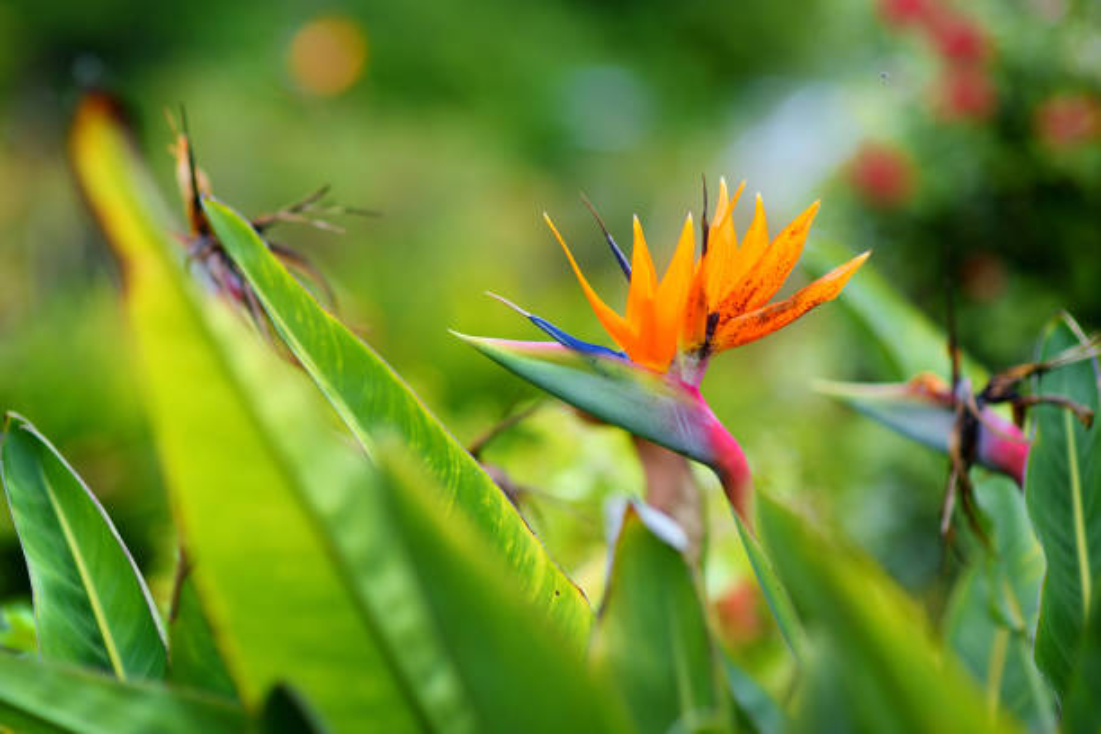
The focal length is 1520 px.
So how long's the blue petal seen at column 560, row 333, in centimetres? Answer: 8.4
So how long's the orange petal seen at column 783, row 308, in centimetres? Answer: 9.9
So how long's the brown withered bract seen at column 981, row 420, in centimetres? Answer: 14.5
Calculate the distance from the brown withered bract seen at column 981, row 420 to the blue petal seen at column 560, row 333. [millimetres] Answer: 267
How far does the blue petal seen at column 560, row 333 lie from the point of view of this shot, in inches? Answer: 32.4
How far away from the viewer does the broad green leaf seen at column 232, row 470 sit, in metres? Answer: 0.620
